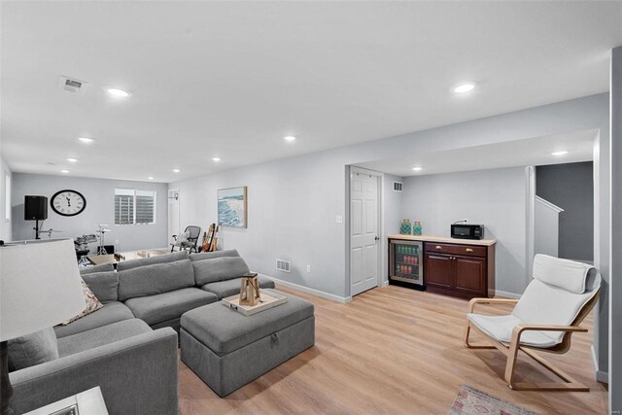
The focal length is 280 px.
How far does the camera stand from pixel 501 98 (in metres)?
2.41

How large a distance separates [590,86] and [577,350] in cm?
244

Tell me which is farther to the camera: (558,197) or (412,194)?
(558,197)

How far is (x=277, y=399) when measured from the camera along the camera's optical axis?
2.06 metres

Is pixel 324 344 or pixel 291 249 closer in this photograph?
pixel 324 344

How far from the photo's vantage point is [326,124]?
315cm

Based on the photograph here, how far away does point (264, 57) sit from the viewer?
176cm

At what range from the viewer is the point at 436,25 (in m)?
1.47

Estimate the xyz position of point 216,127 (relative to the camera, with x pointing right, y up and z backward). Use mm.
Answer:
(-1102, 927, -3252)

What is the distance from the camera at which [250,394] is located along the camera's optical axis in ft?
6.98

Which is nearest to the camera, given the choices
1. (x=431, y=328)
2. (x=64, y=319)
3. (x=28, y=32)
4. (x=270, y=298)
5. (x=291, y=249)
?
(x=64, y=319)

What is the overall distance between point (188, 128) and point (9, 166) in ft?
17.6

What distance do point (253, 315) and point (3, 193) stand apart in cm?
563

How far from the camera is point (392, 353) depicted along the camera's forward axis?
106 inches

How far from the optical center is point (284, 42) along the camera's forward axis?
160cm

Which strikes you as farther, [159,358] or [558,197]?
[558,197]

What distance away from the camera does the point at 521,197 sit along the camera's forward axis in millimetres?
4262

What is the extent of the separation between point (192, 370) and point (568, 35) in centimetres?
350

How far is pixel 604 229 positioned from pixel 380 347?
6.94ft

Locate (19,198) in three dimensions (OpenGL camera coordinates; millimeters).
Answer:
(-7188, 216, -6906)

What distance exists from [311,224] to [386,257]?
5.30ft

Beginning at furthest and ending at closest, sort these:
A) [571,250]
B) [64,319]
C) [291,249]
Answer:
[571,250] → [291,249] → [64,319]

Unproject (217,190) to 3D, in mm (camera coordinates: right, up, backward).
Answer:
(-2269, 400, -6766)
